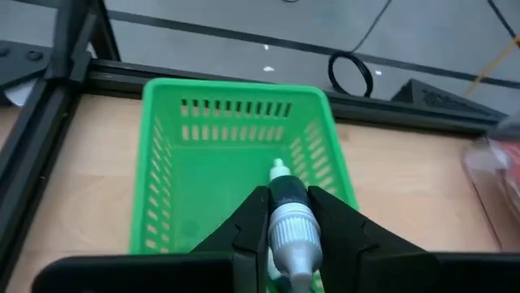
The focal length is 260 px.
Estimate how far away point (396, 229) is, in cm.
20.2
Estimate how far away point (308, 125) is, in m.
0.185
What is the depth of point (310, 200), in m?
0.094
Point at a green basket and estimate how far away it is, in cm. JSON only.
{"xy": [221, 126], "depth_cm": 18.6}
